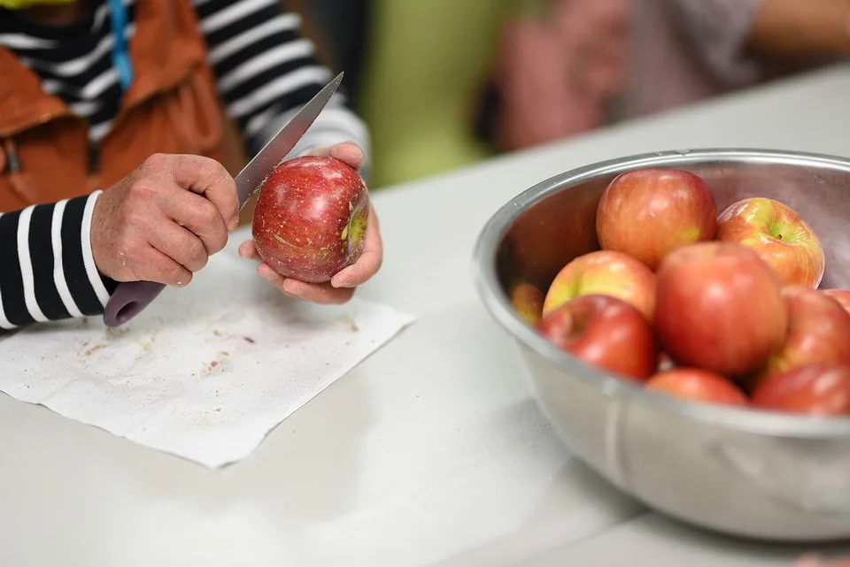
Estimate depth: the point at (382, 371). Give it in centimeters. No need to be exact.

About 84 cm.

Does the red and yellow apple at pixel (720, 309) fall at a range of less than 100 cm from the camera?

Yep.

Estimate the camera's range to the knife. Give it in centimeters. No need to be exact.

About 85 cm.

What's the distance from my viewpoint to the point at (729, 293)? Give it in centimeters. No need to be exact.

About 67 cm.

If you stretched a string from the knife at pixel (245, 187) straight to the red and yellow apple at pixel (720, 309), how long would it be? Give it in centimeters. No need to be exact.

About 34 cm.

